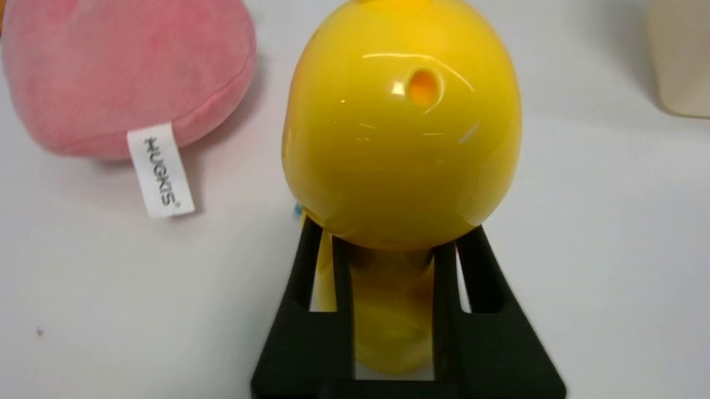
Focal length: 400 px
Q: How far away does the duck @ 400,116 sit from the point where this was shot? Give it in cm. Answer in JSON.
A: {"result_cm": 7.1}
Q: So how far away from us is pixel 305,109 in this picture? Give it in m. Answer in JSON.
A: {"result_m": 0.077}
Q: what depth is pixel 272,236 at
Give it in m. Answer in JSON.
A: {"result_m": 0.194}
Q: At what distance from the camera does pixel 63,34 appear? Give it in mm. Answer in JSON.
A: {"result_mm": 171}
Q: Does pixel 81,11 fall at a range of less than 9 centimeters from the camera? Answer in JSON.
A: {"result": false}
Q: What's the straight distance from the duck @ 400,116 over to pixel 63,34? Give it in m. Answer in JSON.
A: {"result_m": 0.177}
